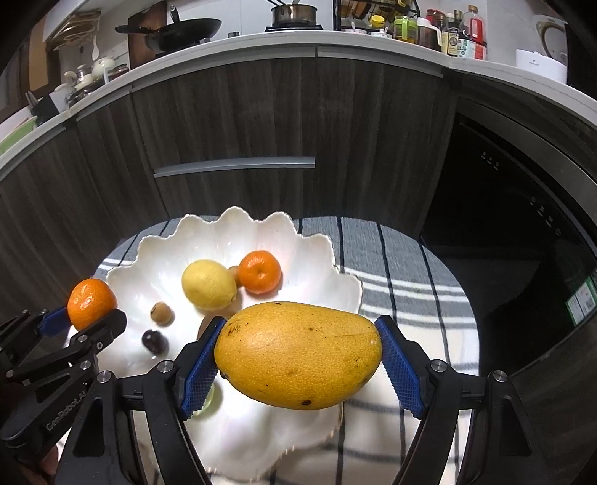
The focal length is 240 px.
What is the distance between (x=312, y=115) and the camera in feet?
1.95

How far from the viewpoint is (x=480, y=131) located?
39.2 cm

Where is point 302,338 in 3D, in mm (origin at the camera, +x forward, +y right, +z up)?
(84, 1, -36)

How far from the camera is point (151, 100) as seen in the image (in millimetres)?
540

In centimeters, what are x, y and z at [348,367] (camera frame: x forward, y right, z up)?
(8.1, 1.9, -4.8)

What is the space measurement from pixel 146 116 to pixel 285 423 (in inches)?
34.08

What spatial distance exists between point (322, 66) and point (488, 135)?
445 mm

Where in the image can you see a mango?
(297, 354)

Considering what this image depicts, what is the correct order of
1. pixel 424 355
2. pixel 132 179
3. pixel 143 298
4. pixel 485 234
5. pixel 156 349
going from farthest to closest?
pixel 132 179 > pixel 485 234 > pixel 143 298 > pixel 156 349 > pixel 424 355

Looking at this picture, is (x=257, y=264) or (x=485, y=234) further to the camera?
(x=485, y=234)

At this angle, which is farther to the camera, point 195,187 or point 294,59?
point 195,187

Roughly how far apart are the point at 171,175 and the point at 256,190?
32.4 centimetres

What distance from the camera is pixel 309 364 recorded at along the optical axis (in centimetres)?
7.8

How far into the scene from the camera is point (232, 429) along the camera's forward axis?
0.15 m

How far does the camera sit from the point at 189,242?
0.28 meters

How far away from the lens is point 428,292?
0.883 ft

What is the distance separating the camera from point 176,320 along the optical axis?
0.24m

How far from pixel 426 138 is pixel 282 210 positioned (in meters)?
0.55

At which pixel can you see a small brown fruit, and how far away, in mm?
(162, 313), 226 mm

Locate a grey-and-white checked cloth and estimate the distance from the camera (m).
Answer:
(393, 260), 0.312 m
